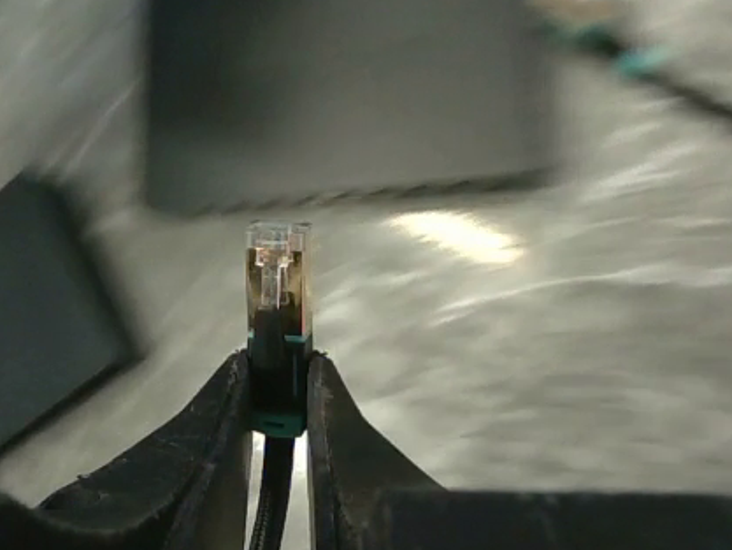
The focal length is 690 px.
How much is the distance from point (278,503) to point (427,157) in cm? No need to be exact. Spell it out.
Fourteen centimetres
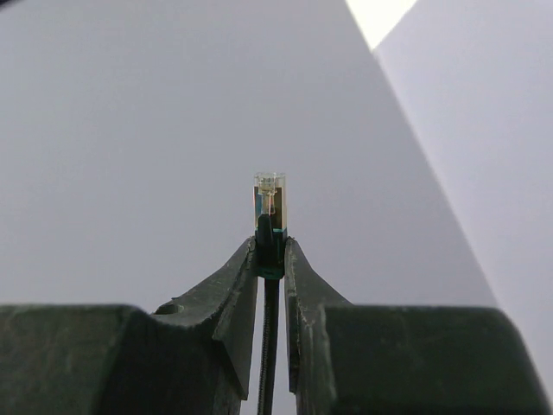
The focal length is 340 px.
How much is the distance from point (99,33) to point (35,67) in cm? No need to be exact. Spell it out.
Ten centimetres
